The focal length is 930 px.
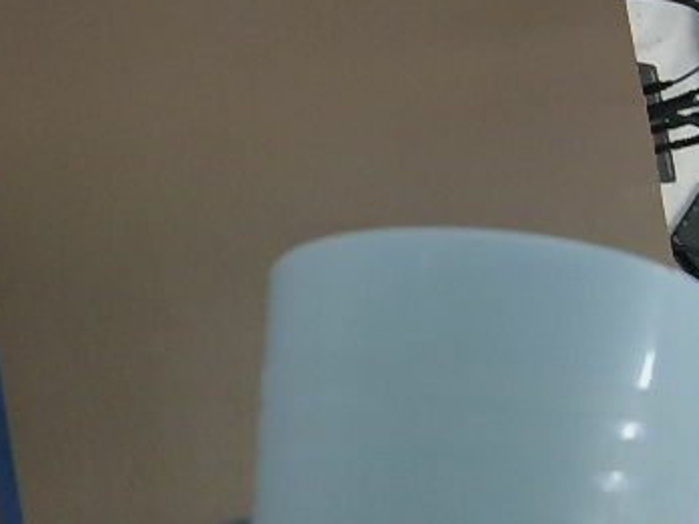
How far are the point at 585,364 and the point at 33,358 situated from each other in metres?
0.326

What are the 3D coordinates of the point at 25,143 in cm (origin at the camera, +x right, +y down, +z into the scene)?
(-14.1, -5.1, 40.5)

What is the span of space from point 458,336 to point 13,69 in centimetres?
34.4

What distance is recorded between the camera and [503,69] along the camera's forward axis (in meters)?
0.528

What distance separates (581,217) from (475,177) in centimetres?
7.6

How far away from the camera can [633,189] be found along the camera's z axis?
1.848ft

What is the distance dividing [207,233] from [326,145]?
79 millimetres

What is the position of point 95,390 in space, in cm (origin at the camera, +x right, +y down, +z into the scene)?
(-11.1, 5.6, 40.7)

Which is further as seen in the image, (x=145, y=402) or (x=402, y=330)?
(x=145, y=402)

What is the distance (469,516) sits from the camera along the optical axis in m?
0.114

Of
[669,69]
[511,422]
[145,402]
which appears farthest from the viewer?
[669,69]

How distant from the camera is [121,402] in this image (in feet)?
1.350

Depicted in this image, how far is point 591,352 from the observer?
0.116 metres

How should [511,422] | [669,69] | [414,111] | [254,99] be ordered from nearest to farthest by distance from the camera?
1. [511,422]
2. [254,99]
3. [414,111]
4. [669,69]

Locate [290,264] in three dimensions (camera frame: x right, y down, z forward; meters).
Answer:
(-0.009, 0.000, 0.135)

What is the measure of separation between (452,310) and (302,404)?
0.086 feet

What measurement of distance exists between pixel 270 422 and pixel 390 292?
0.031m

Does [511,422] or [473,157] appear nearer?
[511,422]

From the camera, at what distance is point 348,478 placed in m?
0.120

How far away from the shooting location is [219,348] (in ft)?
1.427

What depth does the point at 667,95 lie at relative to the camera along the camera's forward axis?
0.714m

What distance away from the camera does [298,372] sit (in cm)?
12.9
